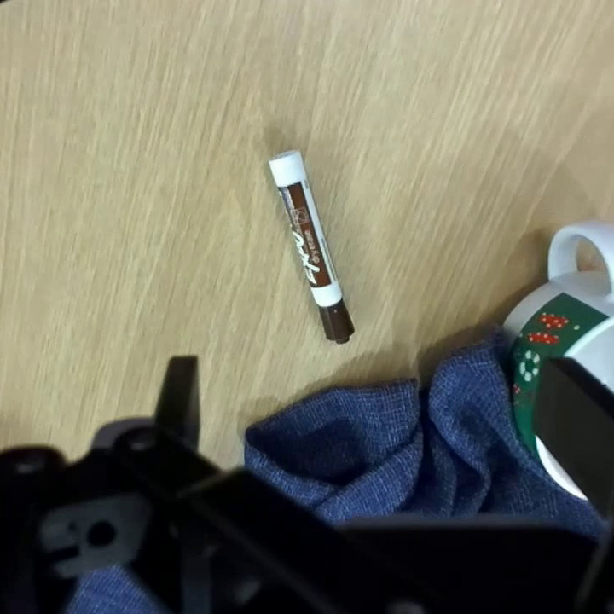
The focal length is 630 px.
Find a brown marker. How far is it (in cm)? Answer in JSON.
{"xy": [286, 165], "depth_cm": 34.0}
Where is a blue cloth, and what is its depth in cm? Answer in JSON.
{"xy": [366, 454], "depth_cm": 39.4}
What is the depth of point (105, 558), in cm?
11.6
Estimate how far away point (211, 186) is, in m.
0.356
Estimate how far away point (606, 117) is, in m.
0.357
